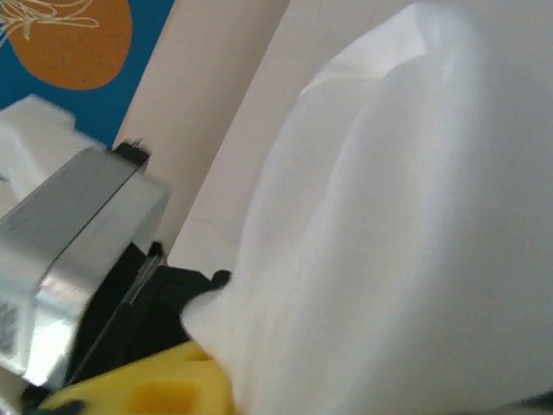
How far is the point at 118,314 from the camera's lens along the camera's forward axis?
141mm

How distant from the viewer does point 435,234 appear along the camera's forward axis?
6.3cm

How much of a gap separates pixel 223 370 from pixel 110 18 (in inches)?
23.23

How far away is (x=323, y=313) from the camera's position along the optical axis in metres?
0.065

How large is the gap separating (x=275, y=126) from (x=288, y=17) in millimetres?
168

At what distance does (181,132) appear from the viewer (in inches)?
25.93

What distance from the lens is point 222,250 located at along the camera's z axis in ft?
1.840

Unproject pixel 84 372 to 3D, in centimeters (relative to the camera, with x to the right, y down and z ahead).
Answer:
(-5.4, 4.7, 12.2)

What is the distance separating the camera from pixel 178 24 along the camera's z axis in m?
0.601

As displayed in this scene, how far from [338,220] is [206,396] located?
3.3 centimetres

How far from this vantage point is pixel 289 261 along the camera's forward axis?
73 mm

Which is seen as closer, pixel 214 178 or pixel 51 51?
pixel 51 51

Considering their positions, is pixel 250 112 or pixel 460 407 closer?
pixel 460 407

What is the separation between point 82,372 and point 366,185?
0.100 meters

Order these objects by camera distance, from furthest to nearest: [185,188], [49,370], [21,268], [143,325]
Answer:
[185,188], [143,325], [49,370], [21,268]

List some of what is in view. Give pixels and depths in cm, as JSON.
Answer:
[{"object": "cloth", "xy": [420, 208], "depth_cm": 6.6}, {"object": "white cap", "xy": [386, 219], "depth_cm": 6.7}]

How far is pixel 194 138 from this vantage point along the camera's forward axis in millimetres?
673

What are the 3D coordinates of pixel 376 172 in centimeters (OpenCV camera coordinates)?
(1.6, -0.6, 7.0)
